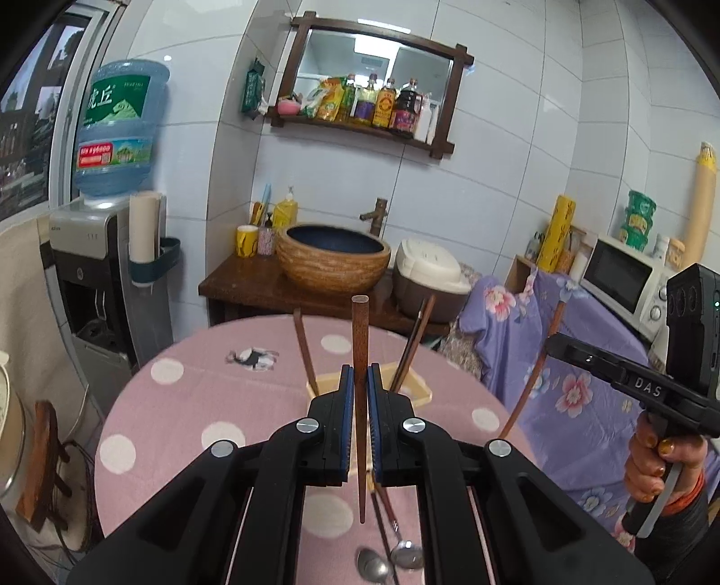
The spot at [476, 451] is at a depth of sixty-six millimetres.
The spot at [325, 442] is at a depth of seventy-two millimetres.
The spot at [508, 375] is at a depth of eight hundred three millimetres.
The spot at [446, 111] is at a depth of eight hundred ninety-four millimetres.
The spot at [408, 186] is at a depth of one thousand seventy-eight millimetres.
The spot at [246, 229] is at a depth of nine hundred sixty-seven millimetres.
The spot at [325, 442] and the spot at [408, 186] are one thousand one hundred fifty-three millimetres apart.
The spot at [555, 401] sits seven hundred fifty-three millimetres from the camera.
